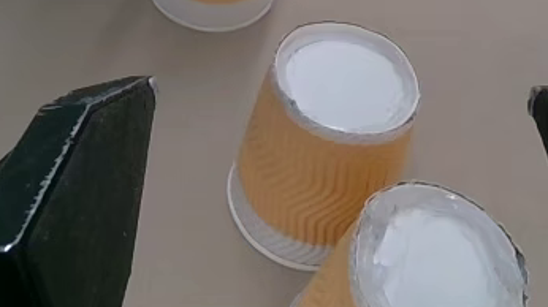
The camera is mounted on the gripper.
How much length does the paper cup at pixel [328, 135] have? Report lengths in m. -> 0.100 m
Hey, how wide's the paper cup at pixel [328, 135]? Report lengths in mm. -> 63 mm
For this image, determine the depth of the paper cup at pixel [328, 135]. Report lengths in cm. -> 21.7 cm
